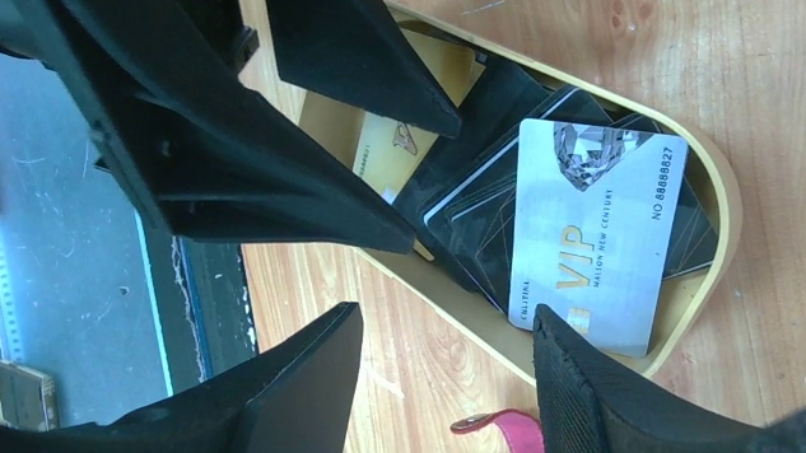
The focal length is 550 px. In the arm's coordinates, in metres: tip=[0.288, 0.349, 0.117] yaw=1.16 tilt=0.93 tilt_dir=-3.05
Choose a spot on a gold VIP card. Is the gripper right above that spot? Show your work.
Gold VIP card: at (395, 144)
Spot straight below the gripper: (547, 283)
Offset right in the picture ~ -0.079 m
Offset up in the picture ~ 0.056 m
Picture right, in the arm's axes = (cos(yaw), sin(yaw)) = (cos(1.16), sin(1.16)) = (0.399, 0.917)
Picture up, in the arm's axes = (-sin(yaw), cos(yaw)) = (-0.917, 0.399)
Move = offset right * picture right + offset up * picture up = -0.079 * (0.399, 0.917) + 0.056 * (-0.917, 0.399) = (-0.083, -0.050) m
Goal = tip + move = (0.288, 0.349) + (-0.083, -0.050) = (0.205, 0.299) m
Distance to move = sqrt((-0.083)**2 + (-0.050)**2) = 0.097 m
Lined up (within 0.02 m)? 0.097 >= 0.02, so no
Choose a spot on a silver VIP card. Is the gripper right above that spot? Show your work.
Silver VIP card: at (597, 173)
Spot straight below the gripper: (547, 283)
Offset right in the picture ~ 0.023 m
Offset up in the picture ~ 0.040 m
Picture right, in the arm's axes = (cos(yaw), sin(yaw)) = (cos(1.16), sin(1.16)) = (0.399, 0.917)
Picture up, in the arm's axes = (-sin(yaw), cos(yaw)) = (-0.917, 0.399)
Move = offset right * picture right + offset up * picture up = 0.023 * (0.399, 0.917) + 0.040 * (-0.917, 0.399) = (-0.028, 0.037) m
Goal = tip + move = (0.288, 0.349) + (-0.028, 0.037) = (0.260, 0.386) m
Distance to move = sqrt((-0.028)**2 + 0.037**2) = 0.046 m
Lined up (within 0.02 m)? 0.046 >= 0.02, so no
